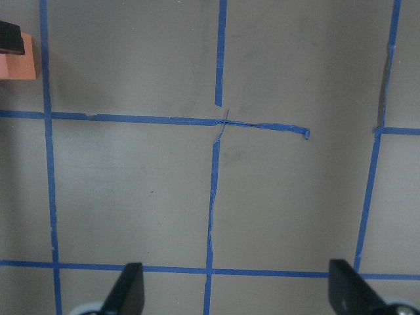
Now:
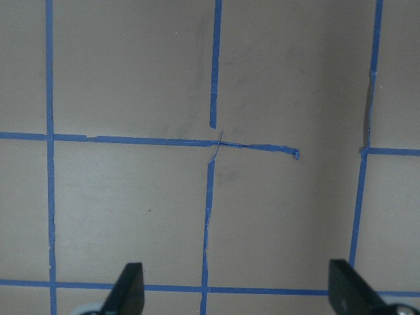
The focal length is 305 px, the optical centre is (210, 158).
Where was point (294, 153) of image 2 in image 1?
[304, 133]
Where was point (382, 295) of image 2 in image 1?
[391, 278]
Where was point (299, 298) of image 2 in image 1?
[305, 280]
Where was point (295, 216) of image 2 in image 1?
[303, 198]
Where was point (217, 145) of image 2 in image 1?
[223, 124]
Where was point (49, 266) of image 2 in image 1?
[52, 248]
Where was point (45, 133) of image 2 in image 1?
[43, 111]
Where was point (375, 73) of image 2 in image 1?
[393, 47]
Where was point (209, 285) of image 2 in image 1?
[213, 267]
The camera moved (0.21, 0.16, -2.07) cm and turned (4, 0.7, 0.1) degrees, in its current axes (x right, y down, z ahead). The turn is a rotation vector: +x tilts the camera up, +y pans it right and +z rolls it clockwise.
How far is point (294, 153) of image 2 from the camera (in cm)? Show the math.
Match in image 1: (304, 133)
Lens distortion: small
With the camera's turn undone = (304, 133) rotated by (-4, -0.7, -0.1) degrees = (300, 154)
Disparity in x = 300 − 294 = 6 px, too small to triangulate
Estimated depth ≈ 47.0 cm
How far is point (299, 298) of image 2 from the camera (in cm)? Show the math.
Match in image 1: (305, 280)
Lens distortion: small
With the camera's turn undone = (305, 280) rotated by (-4, -0.7, -0.1) degrees = (304, 305)
Disparity in y = 305 − 298 = 7 px, too small to triangulate
Estimated depth ≈ 50.2 cm
